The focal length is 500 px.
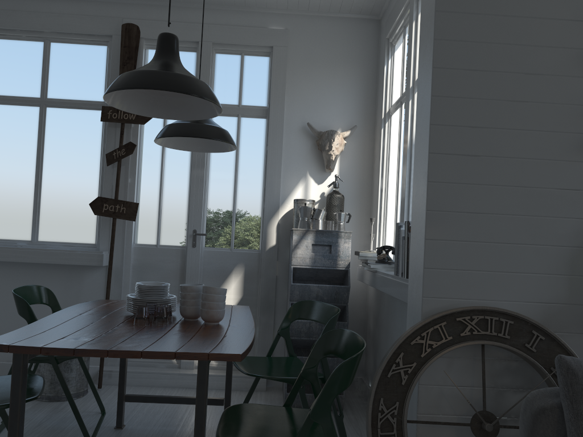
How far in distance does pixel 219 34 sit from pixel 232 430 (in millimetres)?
3907

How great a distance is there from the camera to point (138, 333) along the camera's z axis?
8.20ft

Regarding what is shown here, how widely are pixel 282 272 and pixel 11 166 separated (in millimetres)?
2813

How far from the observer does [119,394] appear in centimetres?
364

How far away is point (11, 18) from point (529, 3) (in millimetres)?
4590

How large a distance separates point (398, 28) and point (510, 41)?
184cm

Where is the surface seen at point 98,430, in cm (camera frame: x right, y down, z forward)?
(-137, 144, 358)

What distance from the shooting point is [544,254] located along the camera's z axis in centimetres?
260

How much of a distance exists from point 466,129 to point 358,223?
239 centimetres

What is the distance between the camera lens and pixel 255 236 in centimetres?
496

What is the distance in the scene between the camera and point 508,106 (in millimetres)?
2616

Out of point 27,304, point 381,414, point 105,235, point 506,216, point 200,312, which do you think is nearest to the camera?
point 381,414

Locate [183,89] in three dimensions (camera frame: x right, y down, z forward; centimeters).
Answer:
(-55, -70, 257)

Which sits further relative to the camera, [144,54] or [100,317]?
[144,54]

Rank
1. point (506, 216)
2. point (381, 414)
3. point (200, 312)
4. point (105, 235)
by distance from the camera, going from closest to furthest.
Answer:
point (381, 414), point (506, 216), point (200, 312), point (105, 235)

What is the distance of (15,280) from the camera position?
4804 millimetres

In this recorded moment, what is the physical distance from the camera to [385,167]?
4577 millimetres

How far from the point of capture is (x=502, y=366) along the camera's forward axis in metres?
2.58

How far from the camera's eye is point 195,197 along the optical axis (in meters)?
4.87

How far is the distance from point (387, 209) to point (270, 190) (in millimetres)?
1143

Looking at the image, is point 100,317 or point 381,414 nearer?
point 381,414

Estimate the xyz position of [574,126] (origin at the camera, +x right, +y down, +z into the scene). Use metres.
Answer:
(1.47, -0.53, 2.63)

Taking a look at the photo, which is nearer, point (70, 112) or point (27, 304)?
point (27, 304)
